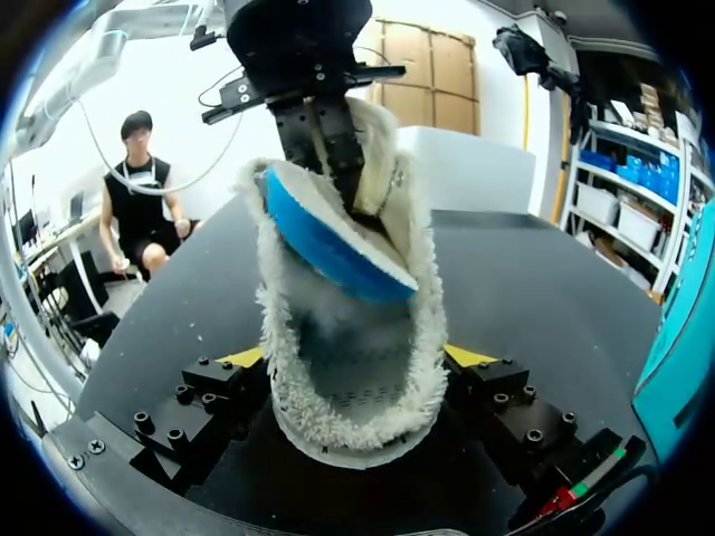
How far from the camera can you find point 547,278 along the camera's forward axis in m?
0.20

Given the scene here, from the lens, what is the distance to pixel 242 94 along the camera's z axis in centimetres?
10.3

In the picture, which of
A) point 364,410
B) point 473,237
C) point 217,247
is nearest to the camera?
point 364,410

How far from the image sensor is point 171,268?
20.8cm

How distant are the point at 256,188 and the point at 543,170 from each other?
7.379 ft

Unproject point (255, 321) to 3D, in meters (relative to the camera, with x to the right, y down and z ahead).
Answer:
(-0.070, 0.038, 0.148)

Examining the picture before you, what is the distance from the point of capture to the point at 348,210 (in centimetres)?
14.8

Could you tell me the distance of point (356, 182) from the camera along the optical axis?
146mm

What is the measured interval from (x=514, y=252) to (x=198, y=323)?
336 mm

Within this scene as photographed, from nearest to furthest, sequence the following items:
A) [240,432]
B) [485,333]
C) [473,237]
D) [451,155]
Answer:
1. [240,432]
2. [485,333]
3. [473,237]
4. [451,155]

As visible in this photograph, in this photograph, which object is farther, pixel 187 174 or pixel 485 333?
pixel 187 174

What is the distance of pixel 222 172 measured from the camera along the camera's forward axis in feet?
4.50

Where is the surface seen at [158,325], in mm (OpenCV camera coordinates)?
(-156, 47, 131)

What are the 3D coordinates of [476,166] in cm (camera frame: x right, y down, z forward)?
(21.2, -17.5, 36.0)

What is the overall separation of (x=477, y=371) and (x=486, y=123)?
202.5 cm

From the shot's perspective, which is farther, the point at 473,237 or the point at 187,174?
the point at 187,174

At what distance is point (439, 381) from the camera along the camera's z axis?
6.5cm

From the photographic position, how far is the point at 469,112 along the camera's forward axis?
128.0 centimetres

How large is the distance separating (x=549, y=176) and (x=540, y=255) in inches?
77.88

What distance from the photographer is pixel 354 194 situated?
0.488ft

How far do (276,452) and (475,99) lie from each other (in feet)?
6.36

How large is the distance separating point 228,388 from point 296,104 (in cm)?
15.5
